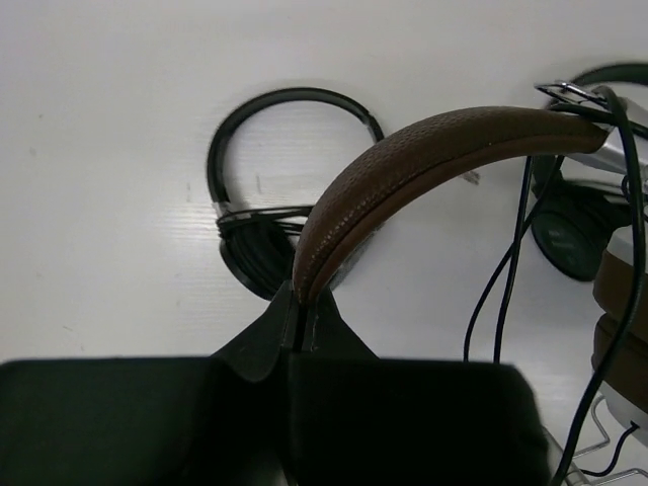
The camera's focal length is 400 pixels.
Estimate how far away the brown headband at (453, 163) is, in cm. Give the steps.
Physical size ≈ 8.4 cm
Endpoints: (296, 247), (550, 112)
Apparent size = √((550 − 296)² + (247 − 112)²) = 288 px
Distance from the camera = focal length × physical size / apparent size = 400 × 8.4 / 288 = 11.7 cm
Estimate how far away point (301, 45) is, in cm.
33.4
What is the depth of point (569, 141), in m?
0.11
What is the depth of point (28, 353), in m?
0.39
